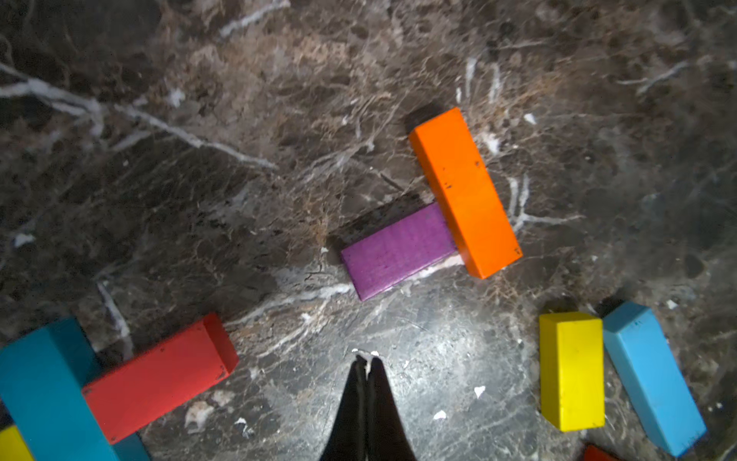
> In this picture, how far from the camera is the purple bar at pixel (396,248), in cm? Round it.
14 cm
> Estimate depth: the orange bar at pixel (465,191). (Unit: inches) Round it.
6 in
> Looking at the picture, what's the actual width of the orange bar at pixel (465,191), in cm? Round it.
3 cm
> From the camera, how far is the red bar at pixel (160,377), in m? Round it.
0.12 m
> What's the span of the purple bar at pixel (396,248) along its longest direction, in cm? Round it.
6 cm
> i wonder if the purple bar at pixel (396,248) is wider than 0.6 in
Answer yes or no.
yes
